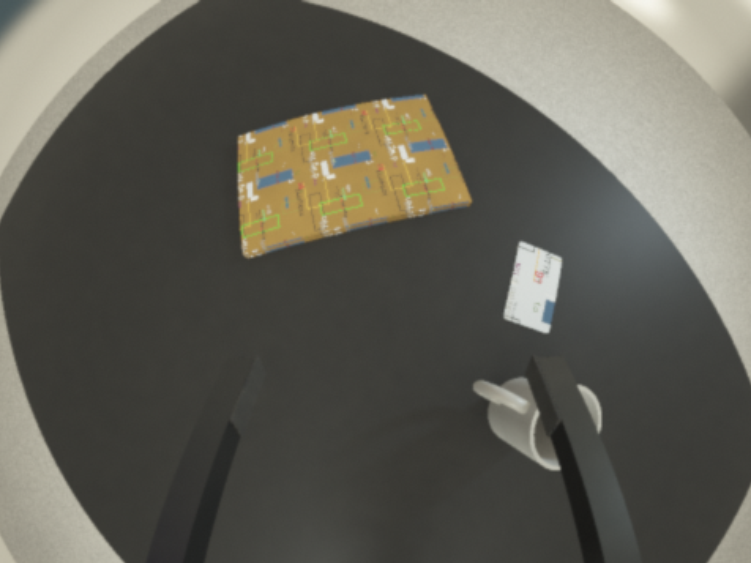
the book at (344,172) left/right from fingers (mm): left: 52
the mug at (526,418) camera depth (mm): 195
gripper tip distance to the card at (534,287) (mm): 249
